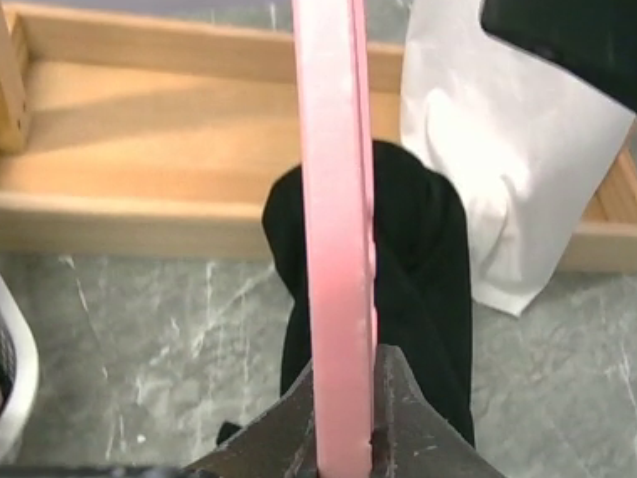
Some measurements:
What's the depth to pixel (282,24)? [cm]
74.9 centimetres
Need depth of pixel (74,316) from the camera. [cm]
48.4 centimetres
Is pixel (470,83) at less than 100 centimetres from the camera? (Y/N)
Y
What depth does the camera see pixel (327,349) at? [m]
0.077 metres
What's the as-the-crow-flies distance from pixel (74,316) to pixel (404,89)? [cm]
31.8 centimetres
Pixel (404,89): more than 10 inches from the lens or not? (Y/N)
Y
